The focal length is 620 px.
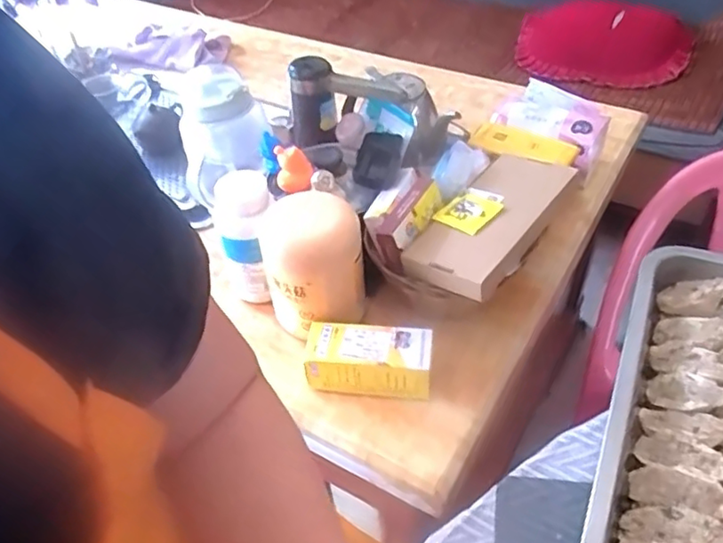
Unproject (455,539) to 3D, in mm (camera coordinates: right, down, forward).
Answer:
(66, 188, 433)

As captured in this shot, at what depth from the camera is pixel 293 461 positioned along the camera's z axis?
34.0cm

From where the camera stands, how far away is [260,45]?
1373mm

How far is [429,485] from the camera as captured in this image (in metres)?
0.598

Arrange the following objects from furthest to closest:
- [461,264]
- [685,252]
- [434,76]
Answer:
[434,76] > [461,264] > [685,252]

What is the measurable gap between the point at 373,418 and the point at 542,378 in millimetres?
830

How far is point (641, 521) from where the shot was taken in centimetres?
40.7

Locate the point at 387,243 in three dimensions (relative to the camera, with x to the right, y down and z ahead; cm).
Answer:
(2.8, -3.1, 68.0)

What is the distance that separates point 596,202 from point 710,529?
1.891 ft

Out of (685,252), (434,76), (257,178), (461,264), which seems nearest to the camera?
(685,252)

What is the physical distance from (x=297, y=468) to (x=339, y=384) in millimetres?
338

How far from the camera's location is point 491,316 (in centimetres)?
74.3

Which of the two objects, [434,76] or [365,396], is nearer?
[365,396]

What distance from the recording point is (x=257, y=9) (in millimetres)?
2039

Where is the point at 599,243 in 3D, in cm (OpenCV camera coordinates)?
(61.5, -7.2, 159.0)

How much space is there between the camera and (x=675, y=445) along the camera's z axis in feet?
1.433

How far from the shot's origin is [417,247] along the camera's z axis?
0.678m

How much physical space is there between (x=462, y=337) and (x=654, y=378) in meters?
0.269

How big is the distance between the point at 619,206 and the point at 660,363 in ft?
3.603

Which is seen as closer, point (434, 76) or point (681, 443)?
point (681, 443)

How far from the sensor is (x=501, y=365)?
27.32 inches

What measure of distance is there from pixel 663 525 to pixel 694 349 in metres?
0.151

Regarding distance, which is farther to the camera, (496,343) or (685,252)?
(496,343)
